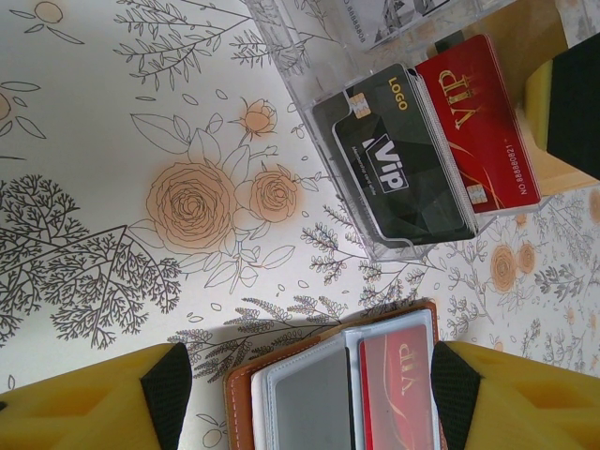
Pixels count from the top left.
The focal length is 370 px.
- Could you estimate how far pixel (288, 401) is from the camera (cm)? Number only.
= 16.0
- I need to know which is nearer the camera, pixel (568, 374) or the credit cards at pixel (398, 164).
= pixel (568, 374)
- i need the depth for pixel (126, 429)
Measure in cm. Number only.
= 6.4
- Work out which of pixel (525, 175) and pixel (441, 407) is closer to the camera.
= pixel (441, 407)
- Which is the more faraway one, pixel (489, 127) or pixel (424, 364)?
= pixel (424, 364)
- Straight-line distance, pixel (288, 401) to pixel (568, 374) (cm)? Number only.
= 11.8
